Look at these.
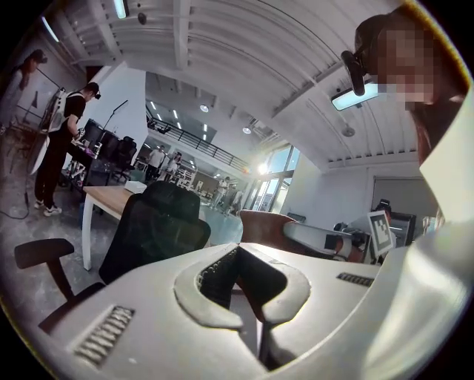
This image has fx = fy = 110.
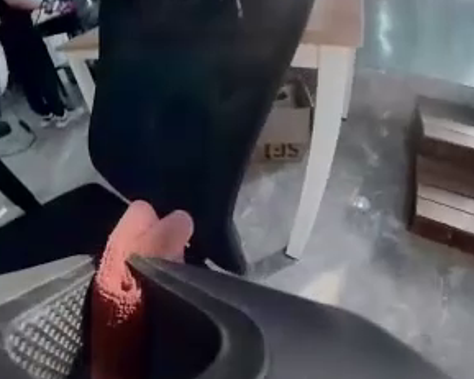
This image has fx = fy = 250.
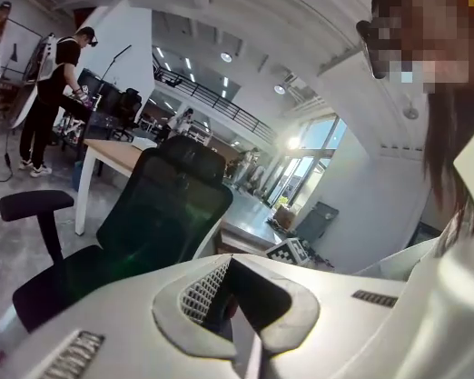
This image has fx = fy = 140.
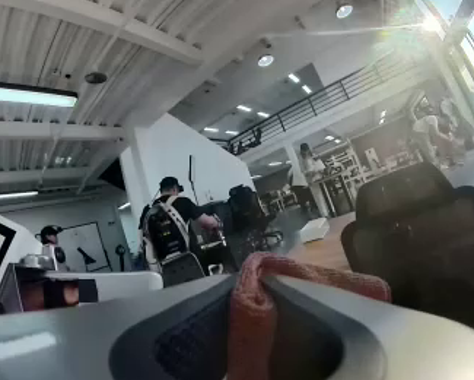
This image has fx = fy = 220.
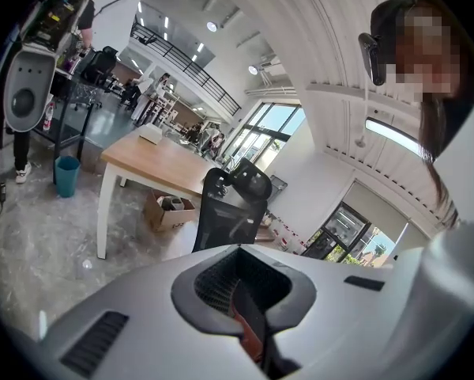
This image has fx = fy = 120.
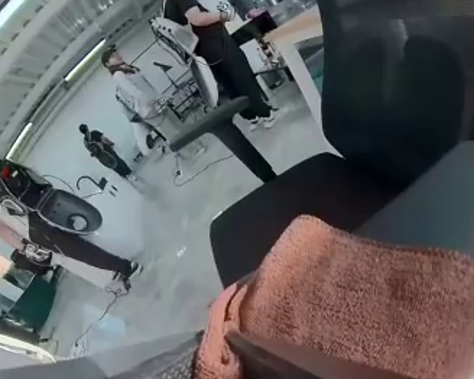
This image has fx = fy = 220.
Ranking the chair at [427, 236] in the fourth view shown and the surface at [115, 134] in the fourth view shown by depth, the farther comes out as the surface at [115, 134] in the fourth view shown.
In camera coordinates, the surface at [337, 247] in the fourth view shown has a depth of 1.05 meters.
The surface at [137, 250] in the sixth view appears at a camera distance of 2.07 meters.
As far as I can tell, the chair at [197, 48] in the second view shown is 0.36 meters from the camera.
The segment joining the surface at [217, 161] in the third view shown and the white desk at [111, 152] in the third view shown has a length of 0.66 meters.
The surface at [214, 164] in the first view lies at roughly 6.78 meters from the camera.
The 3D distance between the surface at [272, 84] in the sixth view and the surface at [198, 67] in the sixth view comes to 1.36 meters.
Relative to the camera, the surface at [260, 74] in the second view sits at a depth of 0.33 meters.
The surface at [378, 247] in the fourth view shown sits 0.70 meters from the camera.
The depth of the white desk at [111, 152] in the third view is 0.62 meters.
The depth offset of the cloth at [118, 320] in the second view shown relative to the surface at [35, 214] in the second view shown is -0.43 meters.
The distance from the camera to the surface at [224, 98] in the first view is 1.67 meters.
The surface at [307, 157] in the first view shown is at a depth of 2.39 meters.
